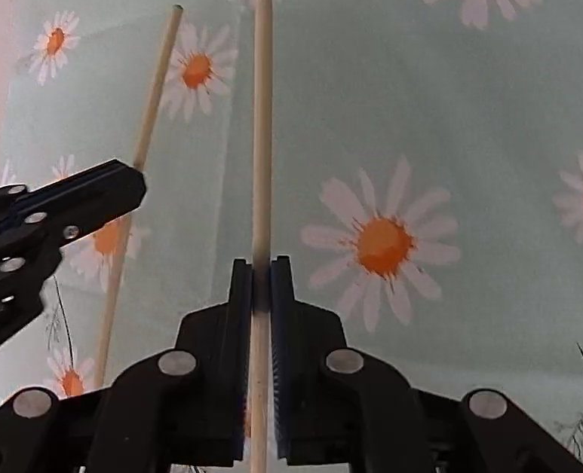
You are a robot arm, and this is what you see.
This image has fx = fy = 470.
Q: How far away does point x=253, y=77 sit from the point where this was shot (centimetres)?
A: Close to 21.7 cm.
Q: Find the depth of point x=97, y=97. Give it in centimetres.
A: Roughly 26.6 cm from the viewpoint.
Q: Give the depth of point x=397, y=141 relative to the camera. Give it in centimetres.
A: Depth: 18.6 cm.
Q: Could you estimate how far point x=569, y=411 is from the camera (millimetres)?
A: About 151 mm from the camera.
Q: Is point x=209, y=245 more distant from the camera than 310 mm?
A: nope
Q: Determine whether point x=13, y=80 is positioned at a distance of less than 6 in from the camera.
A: nope
